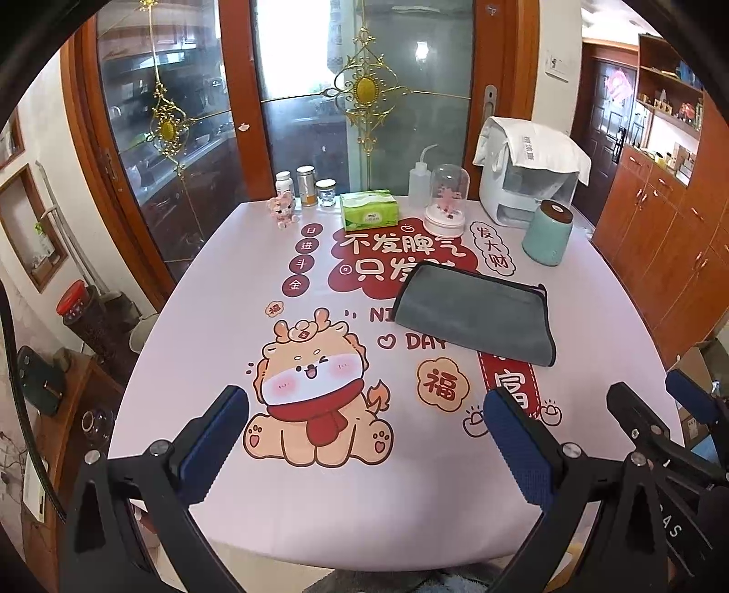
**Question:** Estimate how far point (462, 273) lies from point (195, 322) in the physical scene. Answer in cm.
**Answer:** 55.1 centimetres

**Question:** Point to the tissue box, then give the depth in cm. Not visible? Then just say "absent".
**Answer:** (367, 210), 63.5 centimetres

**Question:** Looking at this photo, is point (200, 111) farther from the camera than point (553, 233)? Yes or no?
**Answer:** Yes

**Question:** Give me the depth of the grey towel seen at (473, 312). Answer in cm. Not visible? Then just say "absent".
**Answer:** 47.4 centimetres

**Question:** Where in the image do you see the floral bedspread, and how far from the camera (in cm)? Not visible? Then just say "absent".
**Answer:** absent

